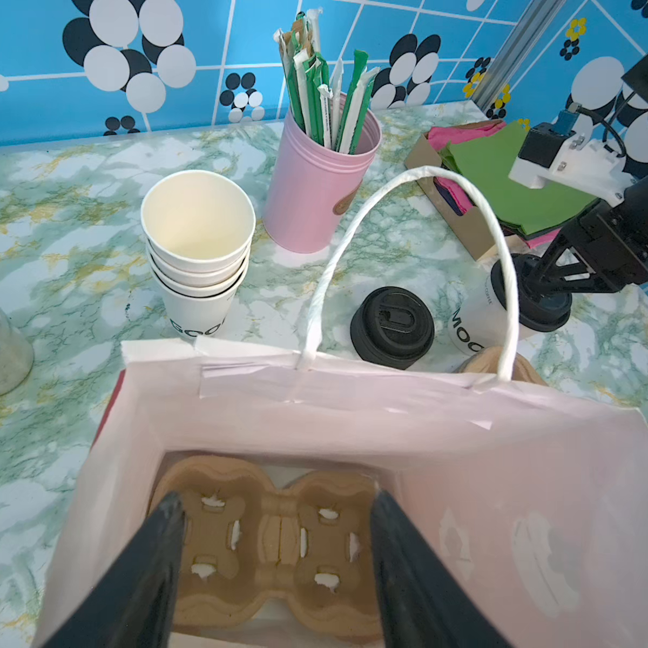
**If the wrist camera rolled 180 degrees about its lens axis, on which side of the bag handle at (x=506, y=365) would the brown cup carrier at (x=269, y=541) appear, right or left?**
right

**Is the brown cup carrier at (x=269, y=541)'s center x pixel coordinate less than the bag handle at (x=506, y=365)'s?**
yes

